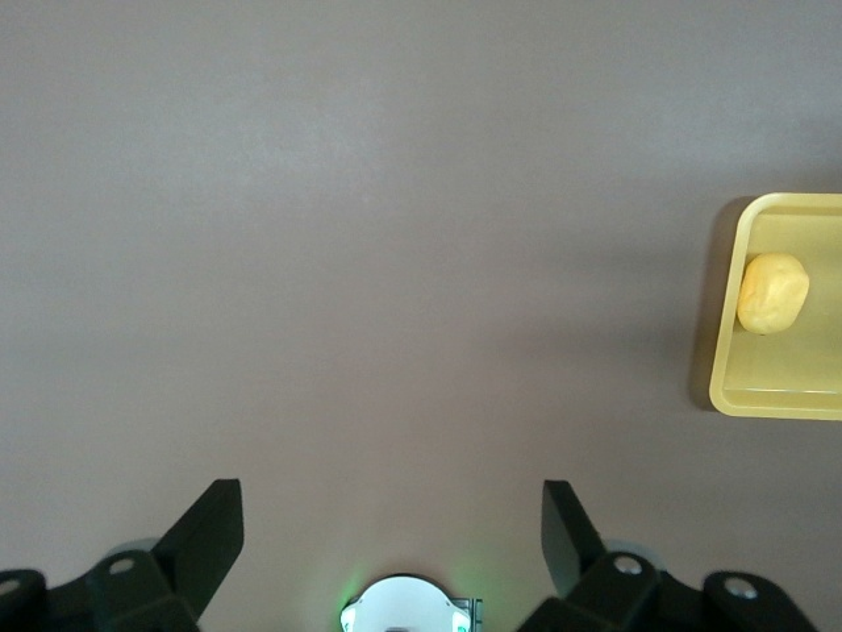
Input: How much does the potato located at <772, 291> measure along its longest side in cm? Roughly is fine. Return JSON.
Output: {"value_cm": 9}
Input: How far off is the tray located at <788, 390> from the potato located at <772, 291> in cm? Roughly is fine. Return JSON.
Output: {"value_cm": 15}
